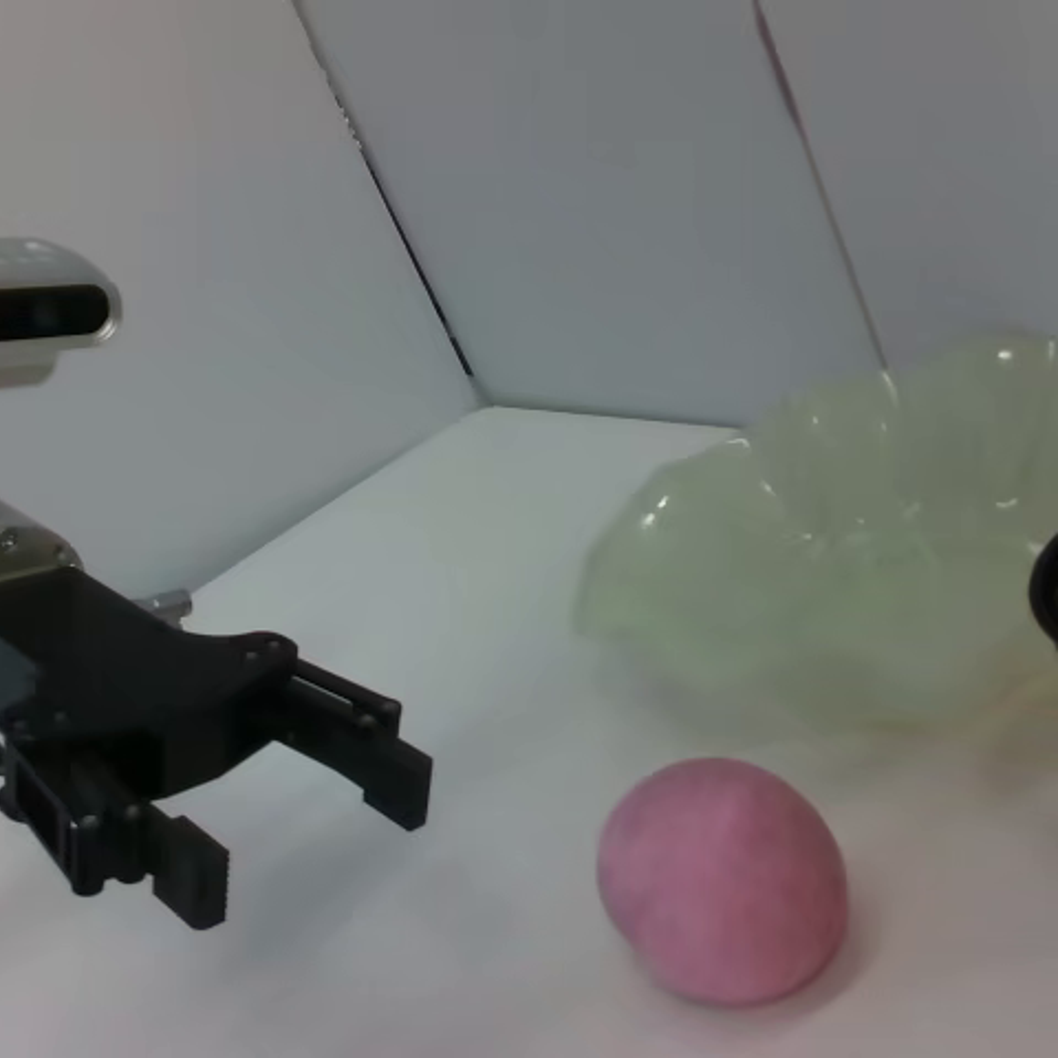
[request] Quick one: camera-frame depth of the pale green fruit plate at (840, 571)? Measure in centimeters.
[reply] about 54 cm
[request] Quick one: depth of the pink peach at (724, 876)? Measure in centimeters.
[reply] about 36 cm
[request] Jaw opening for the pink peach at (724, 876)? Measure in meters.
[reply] about 0.06 m
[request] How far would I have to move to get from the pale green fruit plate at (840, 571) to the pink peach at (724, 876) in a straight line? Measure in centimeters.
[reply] about 22 cm
